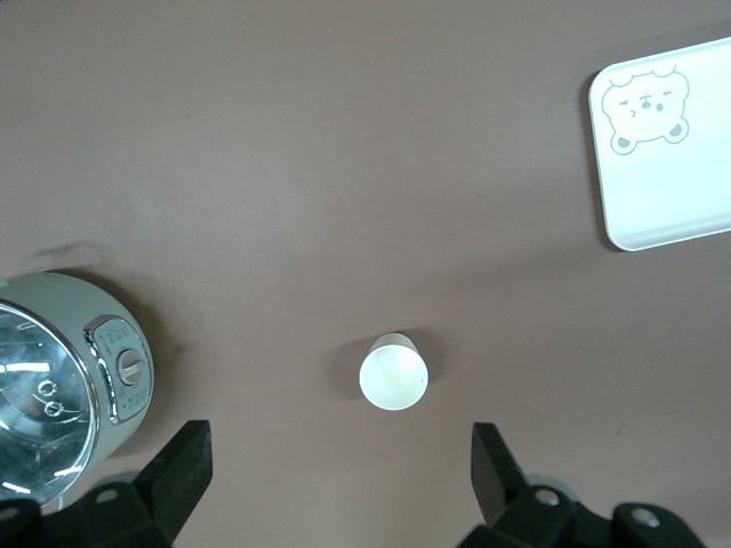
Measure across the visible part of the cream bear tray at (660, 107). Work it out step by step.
Real size ≈ 22.1 cm
Opposite edges: (657, 54), (682, 240)
Size in the image = √((682 − 657)² + (240 − 54)²) = 188 px
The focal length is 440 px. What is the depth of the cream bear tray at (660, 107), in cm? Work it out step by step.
Distance from the camera = focal length × real size ÷ size in the image = 440 × 22.1 ÷ 188 = 51.7 cm
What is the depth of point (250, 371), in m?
0.58
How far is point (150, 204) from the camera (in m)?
0.55
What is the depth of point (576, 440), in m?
0.59
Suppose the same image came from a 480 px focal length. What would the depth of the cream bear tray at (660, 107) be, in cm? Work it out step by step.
Distance from the camera = focal length × real size ÷ size in the image = 480 × 22.1 ÷ 188 = 56.4 cm
